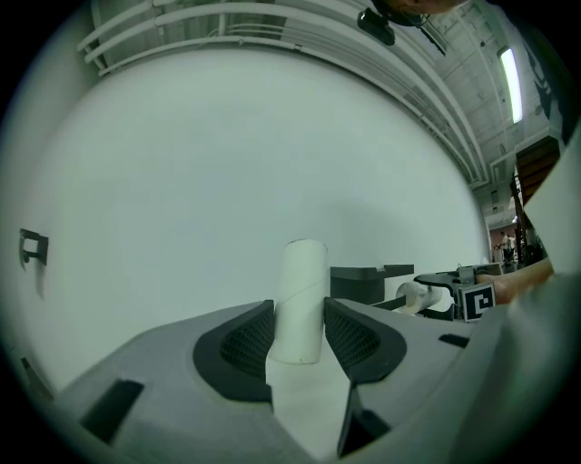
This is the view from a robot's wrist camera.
What is the Euclidean distance between pixel <255, 124> and pixel <339, 216> in m? A rough figure will do. Answer in JSON.
Answer: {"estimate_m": 0.34}
What is the Euclidean distance between pixel <171, 180> and pixel <300, 148> in m? A rough figure will do. Answer in JSON.
Answer: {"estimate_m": 0.33}
What is the Euclidean distance between pixel <399, 183> and pixel <349, 218> in m? A rough figure will do. Answer in JSON.
Answer: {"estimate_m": 0.31}
depth of pixel <399, 183>
In m, please. A rough figure will do. Answer in JSON.
Answer: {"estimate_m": 0.42}
From the camera, how far is pixel <269, 243> in m? A rough figure will do. Answer in JSON.
Answer: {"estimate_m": 0.26}
